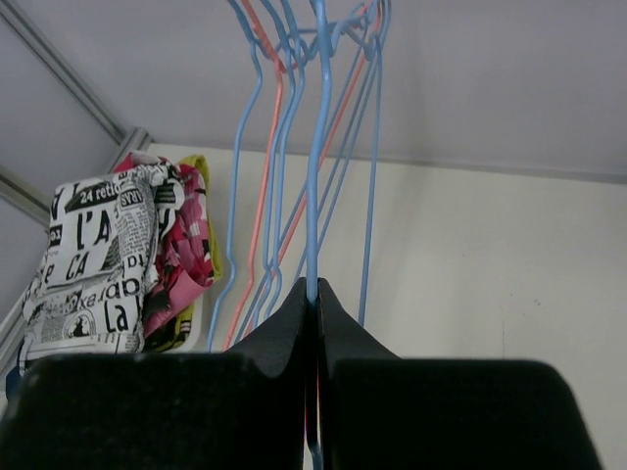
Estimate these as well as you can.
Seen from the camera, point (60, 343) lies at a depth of 0.46 meters.
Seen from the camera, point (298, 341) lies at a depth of 0.09 meters.
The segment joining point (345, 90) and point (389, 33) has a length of 0.12 meters.
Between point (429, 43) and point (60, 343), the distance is 0.62 meters.
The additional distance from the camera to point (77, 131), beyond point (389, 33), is 0.32 meters.
